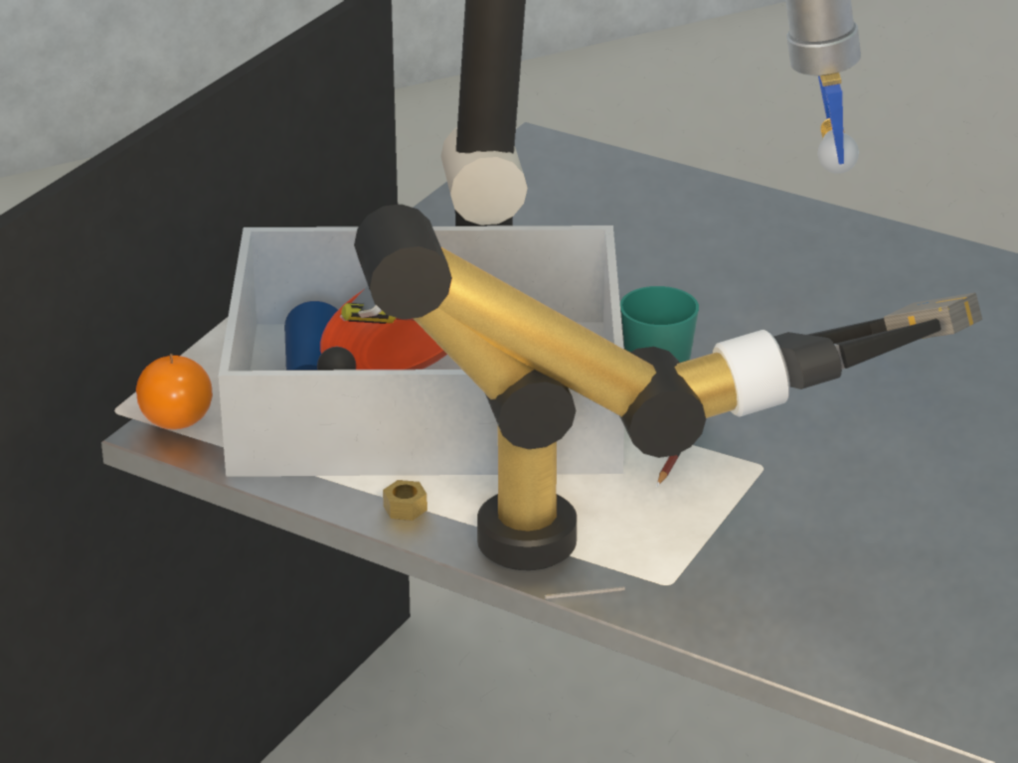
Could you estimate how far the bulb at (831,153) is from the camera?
Depth: 2.80 meters.
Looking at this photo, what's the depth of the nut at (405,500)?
About 2.46 meters.
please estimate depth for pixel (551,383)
Its depth is about 2.29 meters.
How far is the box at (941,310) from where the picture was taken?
Depth: 2.36 meters.
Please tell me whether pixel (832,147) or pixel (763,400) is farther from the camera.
pixel (832,147)
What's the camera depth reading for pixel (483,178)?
Close to 2.75 meters.
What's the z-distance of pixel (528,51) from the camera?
About 5.41 meters from the camera.
